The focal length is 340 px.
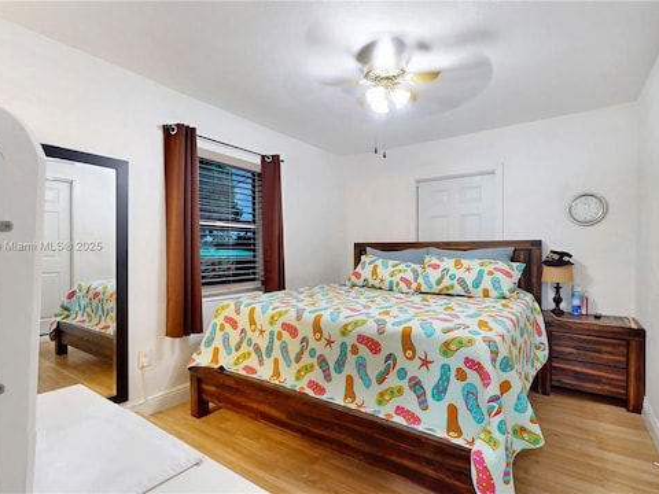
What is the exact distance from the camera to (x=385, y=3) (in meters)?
1.59

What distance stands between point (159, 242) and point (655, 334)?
3325mm

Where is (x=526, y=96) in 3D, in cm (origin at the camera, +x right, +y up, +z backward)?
(151, 115, -246)

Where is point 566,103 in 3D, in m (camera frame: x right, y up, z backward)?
(1.90, 1.15, -2.54)

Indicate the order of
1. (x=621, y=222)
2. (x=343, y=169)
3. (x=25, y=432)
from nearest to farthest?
(x=25, y=432)
(x=621, y=222)
(x=343, y=169)

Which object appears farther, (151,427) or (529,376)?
(529,376)

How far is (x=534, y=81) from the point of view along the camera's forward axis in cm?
223

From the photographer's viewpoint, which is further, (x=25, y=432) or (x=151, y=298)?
(x=151, y=298)

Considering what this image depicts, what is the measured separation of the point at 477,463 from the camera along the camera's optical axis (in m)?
1.28

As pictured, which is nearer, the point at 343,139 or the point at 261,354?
the point at 261,354

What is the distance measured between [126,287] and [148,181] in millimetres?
740

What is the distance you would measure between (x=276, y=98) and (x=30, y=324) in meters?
2.53

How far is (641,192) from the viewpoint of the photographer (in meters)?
2.29

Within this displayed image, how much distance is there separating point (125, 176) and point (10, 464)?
2254mm

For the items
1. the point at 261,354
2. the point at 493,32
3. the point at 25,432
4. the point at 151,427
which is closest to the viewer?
the point at 25,432

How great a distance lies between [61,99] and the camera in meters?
2.16

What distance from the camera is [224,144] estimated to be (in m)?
3.01

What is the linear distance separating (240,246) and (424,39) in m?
2.30

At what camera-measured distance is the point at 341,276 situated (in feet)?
13.9

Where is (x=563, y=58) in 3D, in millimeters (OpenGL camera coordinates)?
(1438, 1155, -1945)

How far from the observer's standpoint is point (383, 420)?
1601 millimetres

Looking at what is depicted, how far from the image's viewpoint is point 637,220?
2424 mm

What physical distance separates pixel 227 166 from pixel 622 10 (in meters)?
2.89
